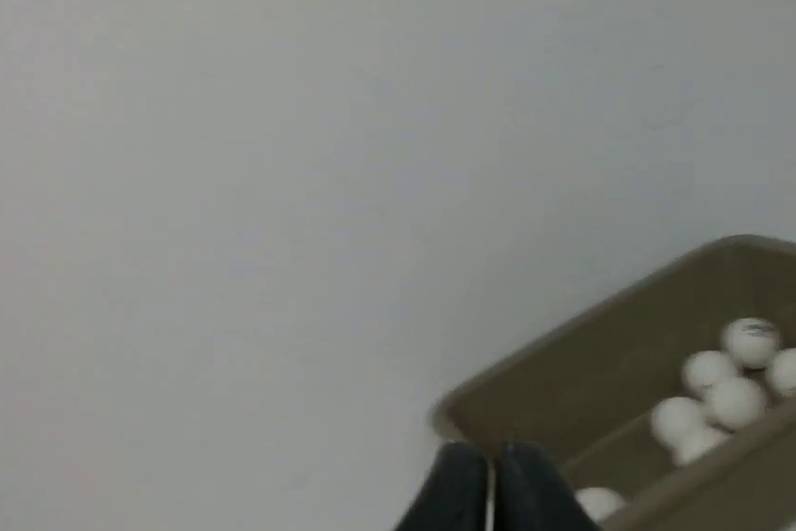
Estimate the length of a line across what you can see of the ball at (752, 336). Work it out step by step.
Physical size ~ 3.8 cm
Edges: (736, 361), (765, 319)
Size in pixels = sqrt((765 - 736)**2 + (361 - 319)**2) = 51 px
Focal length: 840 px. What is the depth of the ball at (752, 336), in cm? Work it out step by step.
Distance from the camera = focal length * physical size / size in pixels = 840 * 3.8 / 51 = 62.6 cm
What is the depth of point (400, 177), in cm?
60.8
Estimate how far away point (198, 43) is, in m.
0.535
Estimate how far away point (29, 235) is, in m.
0.525
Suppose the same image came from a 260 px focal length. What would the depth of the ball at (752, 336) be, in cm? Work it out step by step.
Distance from the camera = focal length * physical size / size in pixels = 260 * 3.8 / 51 = 19.4 cm
